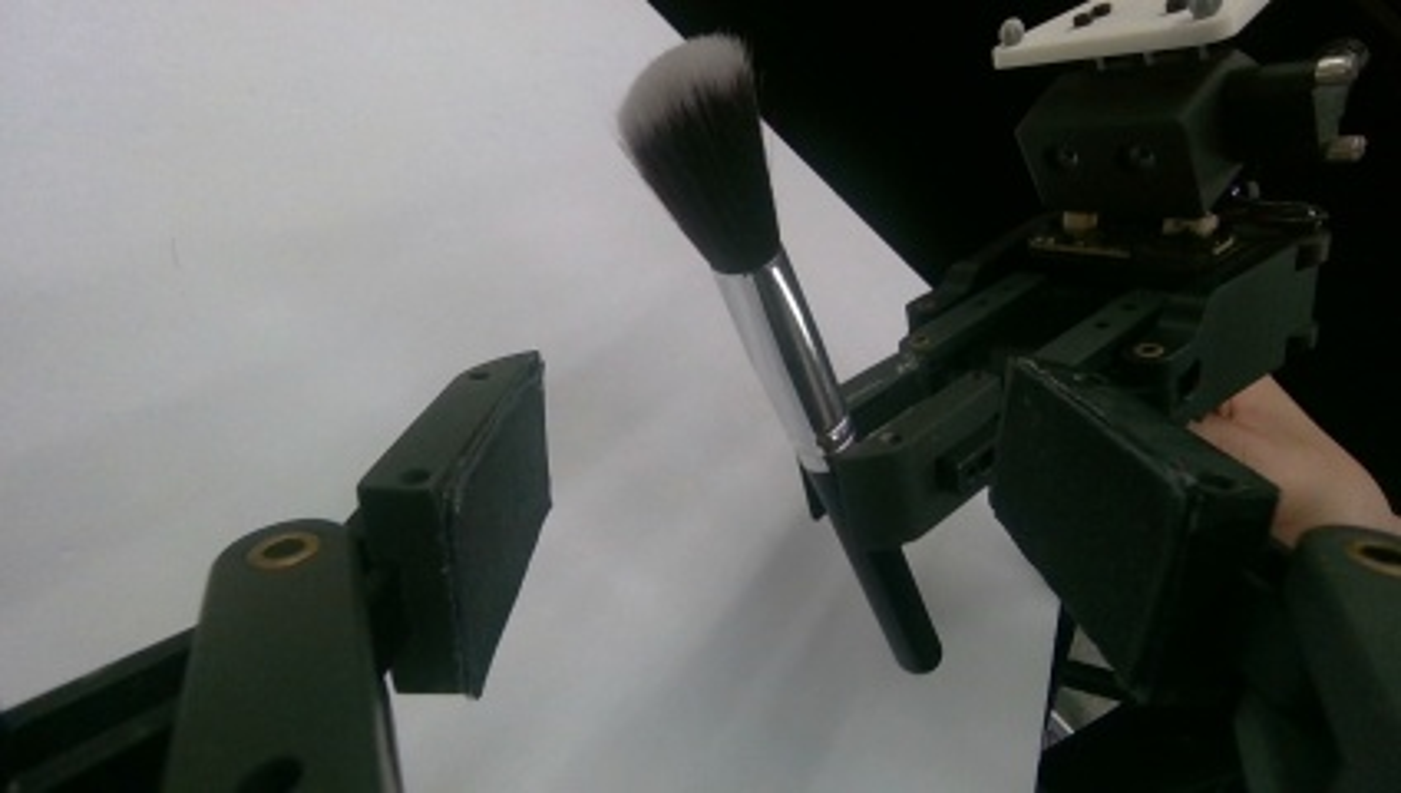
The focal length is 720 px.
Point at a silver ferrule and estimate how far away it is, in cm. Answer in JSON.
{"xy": [761, 292], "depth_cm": 12.3}
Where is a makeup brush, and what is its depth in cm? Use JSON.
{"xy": [688, 113], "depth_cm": 10.6}
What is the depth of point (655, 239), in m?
0.35
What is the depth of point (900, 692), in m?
0.27
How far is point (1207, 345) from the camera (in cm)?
15.3
